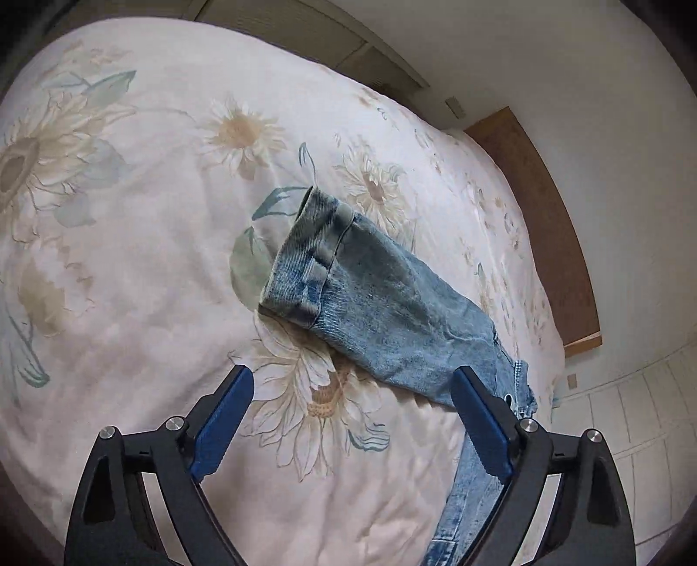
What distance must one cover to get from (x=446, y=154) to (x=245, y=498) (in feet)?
3.36

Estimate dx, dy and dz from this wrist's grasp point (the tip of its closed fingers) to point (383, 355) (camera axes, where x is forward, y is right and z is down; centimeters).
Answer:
(9.1, 2.8, 1.8)

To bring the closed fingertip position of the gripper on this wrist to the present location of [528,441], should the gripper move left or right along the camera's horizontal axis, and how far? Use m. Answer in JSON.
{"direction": "right", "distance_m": 0.054}

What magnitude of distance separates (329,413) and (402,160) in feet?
1.36

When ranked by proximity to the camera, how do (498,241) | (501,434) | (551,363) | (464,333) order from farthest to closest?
(551,363) > (498,241) > (464,333) > (501,434)

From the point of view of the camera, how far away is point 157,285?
4.33 inches

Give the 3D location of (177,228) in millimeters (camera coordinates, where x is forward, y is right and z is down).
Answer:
(125, -99, -36)

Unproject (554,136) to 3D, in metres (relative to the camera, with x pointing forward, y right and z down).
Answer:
(1.095, 1.285, -0.984)

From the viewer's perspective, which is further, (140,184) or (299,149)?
(299,149)

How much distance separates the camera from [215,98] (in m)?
0.16

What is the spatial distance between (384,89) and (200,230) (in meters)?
1.71

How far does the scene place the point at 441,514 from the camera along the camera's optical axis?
21.3 centimetres

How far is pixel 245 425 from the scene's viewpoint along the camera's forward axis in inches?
4.90

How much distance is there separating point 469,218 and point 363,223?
61.8 cm

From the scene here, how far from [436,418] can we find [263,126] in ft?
1.11

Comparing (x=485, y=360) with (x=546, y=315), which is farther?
(x=546, y=315)

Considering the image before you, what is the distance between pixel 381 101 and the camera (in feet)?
1.65

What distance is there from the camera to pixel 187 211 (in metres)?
0.13

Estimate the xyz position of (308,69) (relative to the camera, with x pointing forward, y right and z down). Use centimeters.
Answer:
(31.0, -6.8, -35.5)

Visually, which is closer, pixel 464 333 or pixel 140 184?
pixel 140 184

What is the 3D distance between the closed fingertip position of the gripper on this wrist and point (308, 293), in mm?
59

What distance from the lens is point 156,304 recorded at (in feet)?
0.35

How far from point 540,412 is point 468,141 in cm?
137.9

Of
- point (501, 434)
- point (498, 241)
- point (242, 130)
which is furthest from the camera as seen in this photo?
point (498, 241)

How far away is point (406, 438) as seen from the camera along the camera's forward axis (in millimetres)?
215

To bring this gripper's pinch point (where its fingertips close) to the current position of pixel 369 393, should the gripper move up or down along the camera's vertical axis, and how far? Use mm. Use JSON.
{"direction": "down", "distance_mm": 46}

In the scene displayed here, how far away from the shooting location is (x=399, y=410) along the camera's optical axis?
220 millimetres
